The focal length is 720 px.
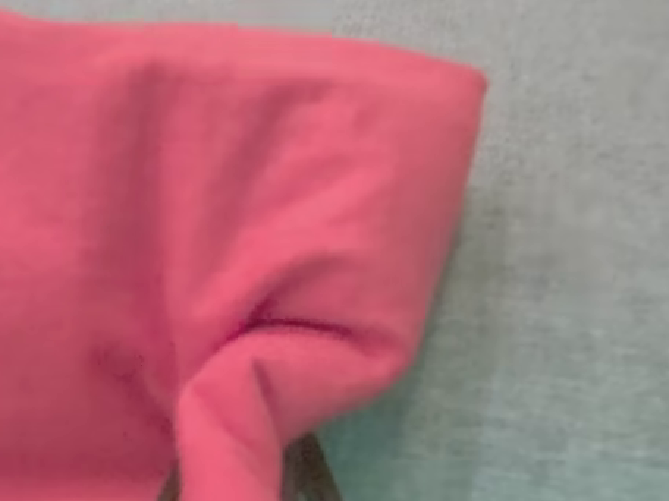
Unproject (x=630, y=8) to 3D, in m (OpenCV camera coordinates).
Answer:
(0.073, -0.059, 0.204)

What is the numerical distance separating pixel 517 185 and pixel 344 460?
69 millimetres

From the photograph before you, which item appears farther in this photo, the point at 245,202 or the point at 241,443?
the point at 245,202

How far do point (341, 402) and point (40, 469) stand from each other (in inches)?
1.68

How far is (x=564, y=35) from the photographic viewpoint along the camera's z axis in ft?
0.636

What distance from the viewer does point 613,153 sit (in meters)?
0.156

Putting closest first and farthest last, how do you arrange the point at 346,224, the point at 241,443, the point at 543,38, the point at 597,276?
the point at 241,443 < the point at 346,224 < the point at 597,276 < the point at 543,38

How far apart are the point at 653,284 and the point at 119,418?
0.091 meters

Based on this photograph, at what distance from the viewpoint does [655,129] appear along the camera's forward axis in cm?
16.1

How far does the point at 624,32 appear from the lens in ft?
0.633

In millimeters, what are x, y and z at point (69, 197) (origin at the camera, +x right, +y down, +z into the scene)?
(-37, -8, 100)

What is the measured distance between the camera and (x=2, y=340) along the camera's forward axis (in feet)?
0.305

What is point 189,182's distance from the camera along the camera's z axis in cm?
10.2

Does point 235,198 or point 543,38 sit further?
point 543,38

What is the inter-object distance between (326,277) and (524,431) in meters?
0.041

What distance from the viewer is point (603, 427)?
11.0cm

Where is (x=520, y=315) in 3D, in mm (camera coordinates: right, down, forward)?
(31, 11, 126)

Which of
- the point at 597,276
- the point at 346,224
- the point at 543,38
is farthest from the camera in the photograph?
the point at 543,38

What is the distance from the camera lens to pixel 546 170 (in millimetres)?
153

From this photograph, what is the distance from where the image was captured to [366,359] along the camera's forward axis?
94 mm

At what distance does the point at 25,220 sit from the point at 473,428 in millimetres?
73

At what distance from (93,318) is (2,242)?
0.017 meters
